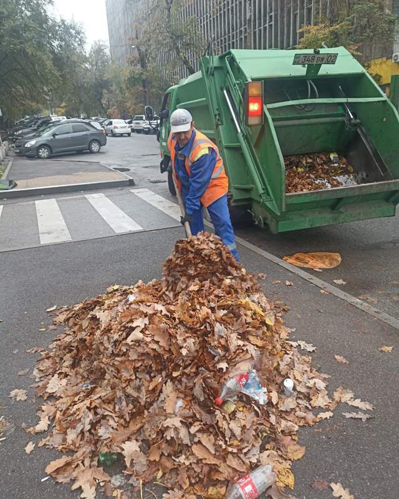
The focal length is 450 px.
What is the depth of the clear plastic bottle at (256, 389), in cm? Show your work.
Edges: (248, 371), (267, 403)
Actual size ≈ 24.6 cm
Apparent size = √((267 - 248)² + (403 - 371)²) = 37 px
Distance from the camera = focal length · actual size / apparent size = 450 · 24.6 / 37 = 299.2 cm
